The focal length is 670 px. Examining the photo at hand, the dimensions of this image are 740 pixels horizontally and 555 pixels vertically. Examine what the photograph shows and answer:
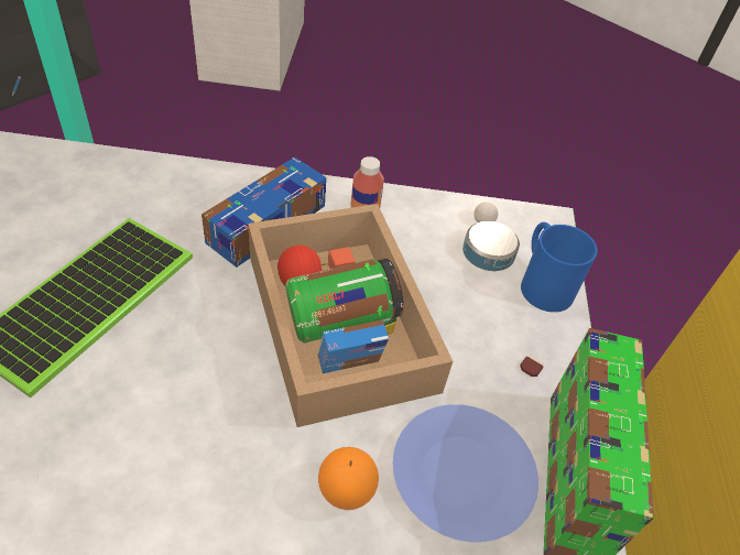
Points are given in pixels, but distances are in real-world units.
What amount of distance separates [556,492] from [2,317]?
743mm

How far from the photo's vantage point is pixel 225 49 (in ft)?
8.230

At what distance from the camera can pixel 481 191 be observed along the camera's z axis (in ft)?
7.640

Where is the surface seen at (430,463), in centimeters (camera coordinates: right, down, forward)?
(7.3, 22.8, 82.0)

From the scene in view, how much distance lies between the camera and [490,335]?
967 millimetres

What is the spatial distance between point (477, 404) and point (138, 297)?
493mm

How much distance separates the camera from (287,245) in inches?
39.63

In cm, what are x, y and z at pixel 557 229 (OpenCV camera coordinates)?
(27.7, -7.1, 98.9)

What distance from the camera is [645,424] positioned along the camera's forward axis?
708mm

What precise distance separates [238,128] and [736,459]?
1.910m

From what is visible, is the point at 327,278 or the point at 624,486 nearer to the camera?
the point at 624,486

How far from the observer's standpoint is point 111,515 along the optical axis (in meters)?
0.744

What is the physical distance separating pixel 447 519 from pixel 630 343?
0.294 metres

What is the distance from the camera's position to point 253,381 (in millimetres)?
878

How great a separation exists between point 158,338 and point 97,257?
0.564ft

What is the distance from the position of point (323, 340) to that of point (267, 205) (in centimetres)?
27.0

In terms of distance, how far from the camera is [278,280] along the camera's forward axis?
3.266 ft

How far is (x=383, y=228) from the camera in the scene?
987mm

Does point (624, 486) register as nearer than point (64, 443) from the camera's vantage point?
Yes

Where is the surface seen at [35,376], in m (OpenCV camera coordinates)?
(-0.423, 0.124, 0.833)
